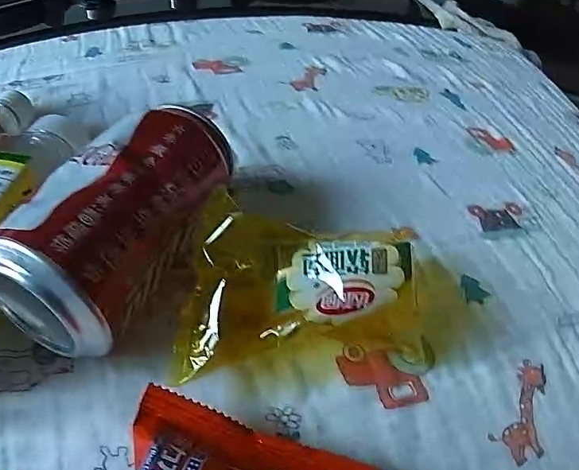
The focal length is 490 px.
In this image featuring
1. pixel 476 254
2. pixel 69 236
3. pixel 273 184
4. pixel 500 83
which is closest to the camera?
pixel 69 236

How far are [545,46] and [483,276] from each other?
0.55 meters

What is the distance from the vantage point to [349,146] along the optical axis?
1.015ft

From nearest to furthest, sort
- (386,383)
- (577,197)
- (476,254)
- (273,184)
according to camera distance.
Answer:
1. (386,383)
2. (476,254)
3. (273,184)
4. (577,197)

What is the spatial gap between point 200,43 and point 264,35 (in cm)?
6.2

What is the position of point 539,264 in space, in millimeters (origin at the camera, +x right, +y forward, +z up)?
(144, 256, -9)

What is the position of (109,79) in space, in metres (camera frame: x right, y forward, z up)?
(-0.136, 0.362, 0.130)

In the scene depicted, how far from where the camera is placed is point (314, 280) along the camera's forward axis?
0.17 meters

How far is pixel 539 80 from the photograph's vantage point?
458 mm

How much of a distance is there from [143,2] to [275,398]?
54.8 cm

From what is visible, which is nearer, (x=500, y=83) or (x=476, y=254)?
(x=476, y=254)

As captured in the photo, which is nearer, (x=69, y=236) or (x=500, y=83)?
(x=69, y=236)

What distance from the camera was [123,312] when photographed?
0.544 ft

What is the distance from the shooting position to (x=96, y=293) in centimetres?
15.3

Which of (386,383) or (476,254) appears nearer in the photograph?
(386,383)

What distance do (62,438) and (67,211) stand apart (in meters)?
0.09

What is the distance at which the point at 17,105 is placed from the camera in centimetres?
25.7

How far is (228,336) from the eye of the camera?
17.3cm

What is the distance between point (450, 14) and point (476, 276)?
0.45m

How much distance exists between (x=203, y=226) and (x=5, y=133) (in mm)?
138

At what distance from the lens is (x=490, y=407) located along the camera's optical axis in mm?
191

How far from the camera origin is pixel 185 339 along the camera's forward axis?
17.4 centimetres

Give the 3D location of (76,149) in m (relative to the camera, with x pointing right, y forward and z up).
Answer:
(-0.104, 0.229, 0.047)
